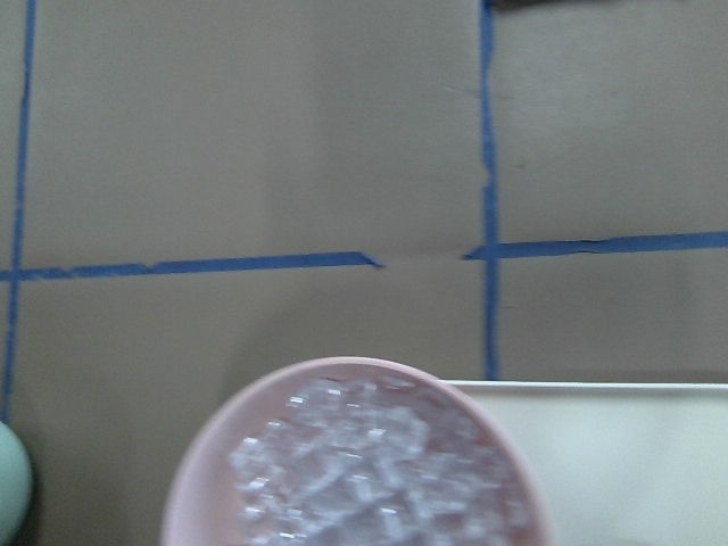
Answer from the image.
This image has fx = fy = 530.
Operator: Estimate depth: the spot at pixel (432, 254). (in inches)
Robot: About 15 in.
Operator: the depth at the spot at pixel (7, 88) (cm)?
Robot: Depth: 48 cm.
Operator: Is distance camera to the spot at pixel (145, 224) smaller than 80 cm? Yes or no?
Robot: yes
